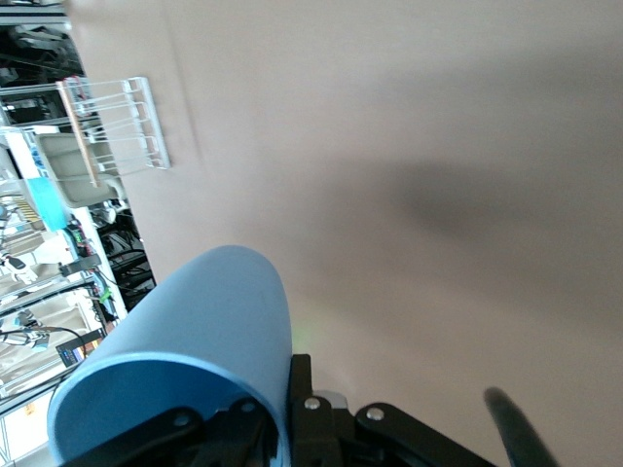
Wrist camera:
Relative to the camera, the cup @ column 195, row 341 sits at a depth of 112 mm.
From the viewpoint of this photo, the rack @ column 115, row 123 is 1171 mm away.
Taking depth into account, the cup @ column 195, row 341 and the rack @ column 115, row 123 are 1270 mm apart.
As for pixel column 287, row 256 and pixel column 550, row 405, the farther away is pixel column 287, row 256.
The z-distance from the camera to pixel column 454, row 195 is 427 mm.
Seen from the camera, pixel column 267, row 446 lies at a depth of 118 mm.
Seen from the camera, of pixel column 260, row 379 and pixel column 424, row 279 the further one is pixel column 424, row 279.
